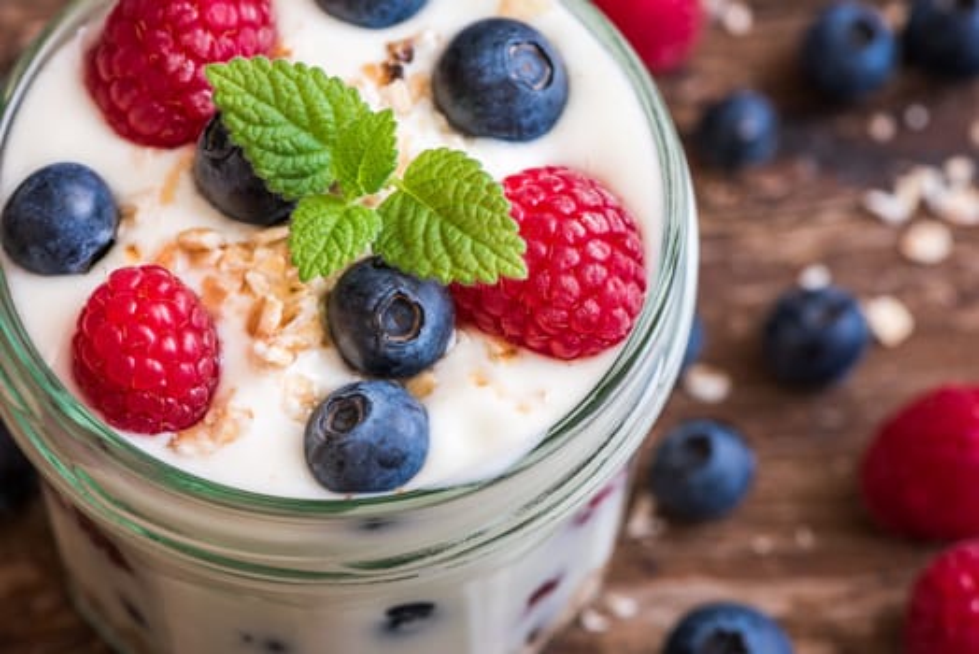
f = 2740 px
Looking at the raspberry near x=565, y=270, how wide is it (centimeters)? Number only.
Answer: 2.1
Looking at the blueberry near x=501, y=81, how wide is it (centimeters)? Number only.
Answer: 1.5
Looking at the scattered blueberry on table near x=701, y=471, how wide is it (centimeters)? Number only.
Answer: 1.4
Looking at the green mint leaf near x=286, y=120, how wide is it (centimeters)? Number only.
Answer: 1.2
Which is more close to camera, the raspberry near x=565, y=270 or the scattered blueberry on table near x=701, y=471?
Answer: raspberry
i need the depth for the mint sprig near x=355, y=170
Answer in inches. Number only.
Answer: 11.5
